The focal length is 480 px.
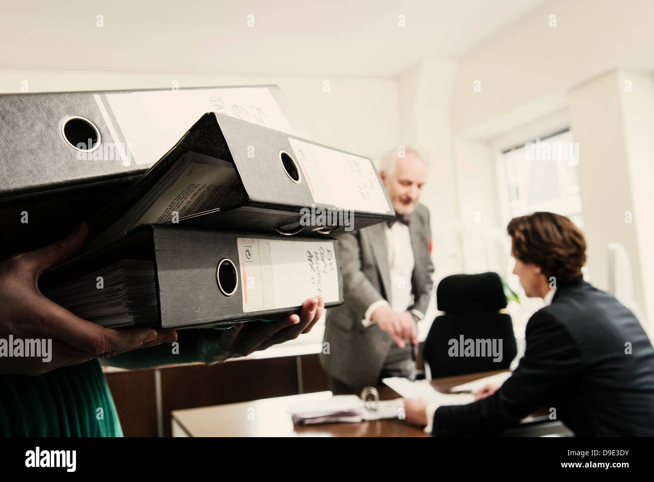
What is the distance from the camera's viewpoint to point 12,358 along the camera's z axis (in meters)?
0.33

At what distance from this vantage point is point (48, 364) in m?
0.33

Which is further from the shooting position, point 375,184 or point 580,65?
point 580,65

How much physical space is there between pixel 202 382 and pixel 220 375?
0.36 feet

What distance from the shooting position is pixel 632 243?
2.59 meters

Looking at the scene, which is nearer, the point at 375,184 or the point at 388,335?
the point at 375,184

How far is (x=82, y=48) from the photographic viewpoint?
9.91 feet

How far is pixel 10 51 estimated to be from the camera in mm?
2986

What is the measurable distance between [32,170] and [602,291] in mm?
1342

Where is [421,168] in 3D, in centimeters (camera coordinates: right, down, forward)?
(41, -31, 209)

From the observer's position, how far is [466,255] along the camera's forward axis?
12.5ft

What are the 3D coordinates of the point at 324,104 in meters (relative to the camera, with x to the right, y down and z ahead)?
(-0.02, -1.08, 3.83)

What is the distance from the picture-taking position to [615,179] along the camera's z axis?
2688mm

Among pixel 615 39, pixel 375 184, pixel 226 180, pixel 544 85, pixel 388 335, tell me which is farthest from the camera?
pixel 544 85

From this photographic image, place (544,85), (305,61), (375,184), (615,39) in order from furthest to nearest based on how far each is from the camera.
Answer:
(305,61) > (544,85) > (615,39) > (375,184)

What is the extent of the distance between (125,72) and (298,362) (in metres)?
2.35

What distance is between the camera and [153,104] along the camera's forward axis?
1.16ft

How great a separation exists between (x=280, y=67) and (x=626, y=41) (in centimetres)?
221

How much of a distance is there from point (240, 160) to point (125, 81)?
3571 millimetres

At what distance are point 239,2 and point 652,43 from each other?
2.13 metres

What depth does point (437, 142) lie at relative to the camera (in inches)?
154

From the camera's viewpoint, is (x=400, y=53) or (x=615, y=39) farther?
(x=400, y=53)

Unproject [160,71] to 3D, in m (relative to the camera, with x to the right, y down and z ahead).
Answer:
(-1.19, -1.21, 3.47)
